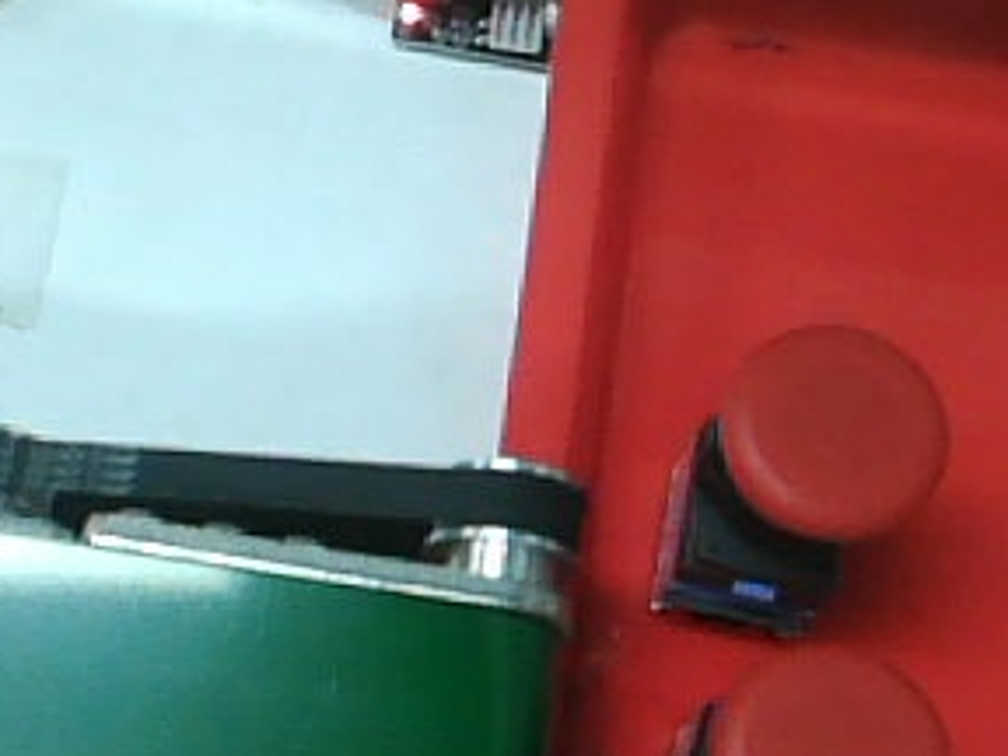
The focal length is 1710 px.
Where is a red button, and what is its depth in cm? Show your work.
Pixel: (831, 418)
Opposite edges: (754, 355), (912, 513)
Apparent size = sqrt((912 - 754)^2 + (513 - 355)^2) = 223 px
Physical size: about 3.7 cm
Distance = focal length * physical size / apparent size = 1710 * 3.7 / 223 = 28.4 cm
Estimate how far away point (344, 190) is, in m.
0.38
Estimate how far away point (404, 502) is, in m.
0.29
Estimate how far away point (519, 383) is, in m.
0.34
